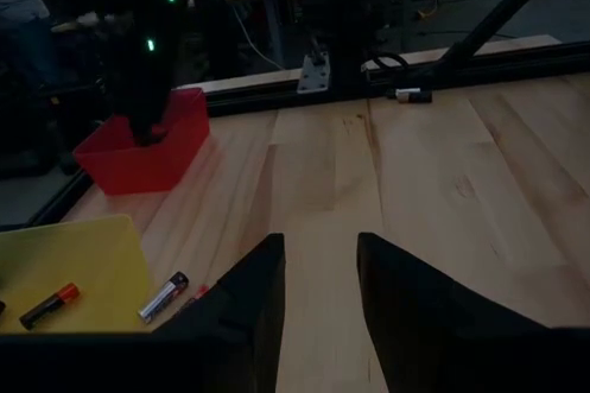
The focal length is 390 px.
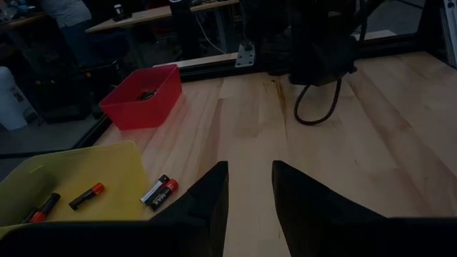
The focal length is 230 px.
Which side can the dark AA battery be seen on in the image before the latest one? Left
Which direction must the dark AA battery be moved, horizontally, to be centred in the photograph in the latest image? Right
